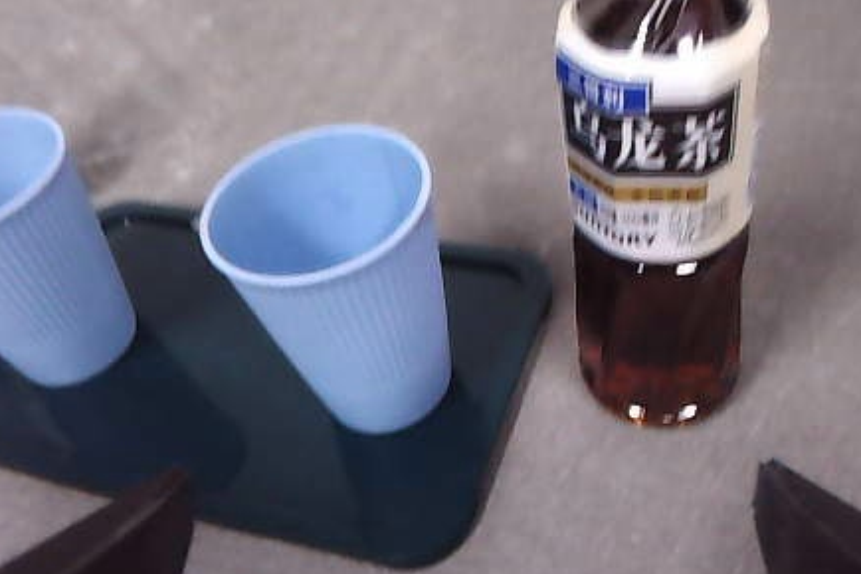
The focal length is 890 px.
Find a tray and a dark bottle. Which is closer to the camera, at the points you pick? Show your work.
Tray: pixel (420, 501), depth ≈ 34.6 cm
Dark bottle: pixel (666, 165), depth ≈ 25.6 cm
Compare the depths: 25.6 < 34.6
Closer: dark bottle
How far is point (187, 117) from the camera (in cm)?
55.5
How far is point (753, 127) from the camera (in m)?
0.26
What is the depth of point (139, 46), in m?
0.62
